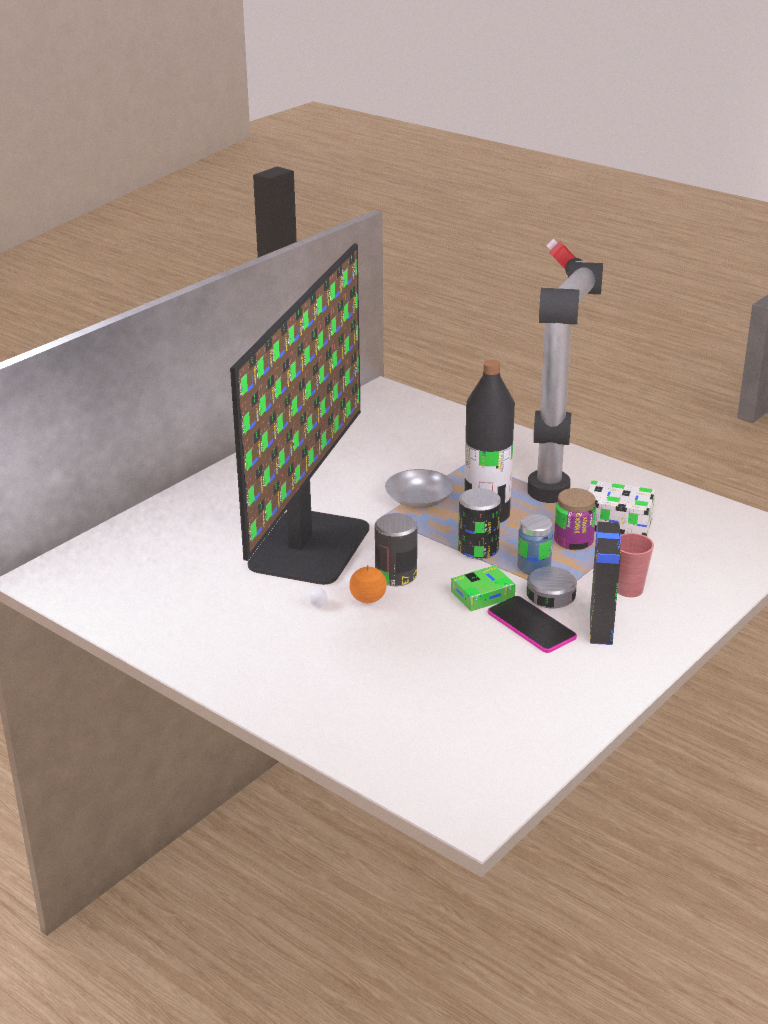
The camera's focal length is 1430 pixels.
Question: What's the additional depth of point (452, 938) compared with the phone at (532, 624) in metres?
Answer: approximately 0.56 m

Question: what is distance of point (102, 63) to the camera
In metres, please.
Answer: approximately 6.66 m

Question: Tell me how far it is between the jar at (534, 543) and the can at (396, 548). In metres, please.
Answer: approximately 0.24 m

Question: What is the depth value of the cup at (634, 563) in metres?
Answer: approximately 2.43 m

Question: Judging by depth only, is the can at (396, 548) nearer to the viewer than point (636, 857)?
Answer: yep

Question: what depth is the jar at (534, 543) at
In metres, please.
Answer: approximately 2.49 m

